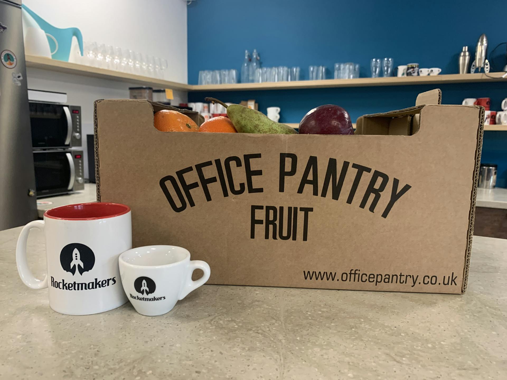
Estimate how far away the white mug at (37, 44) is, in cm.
190.9
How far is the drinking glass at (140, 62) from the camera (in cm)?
281.1
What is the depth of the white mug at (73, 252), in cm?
45.2
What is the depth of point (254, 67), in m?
3.230
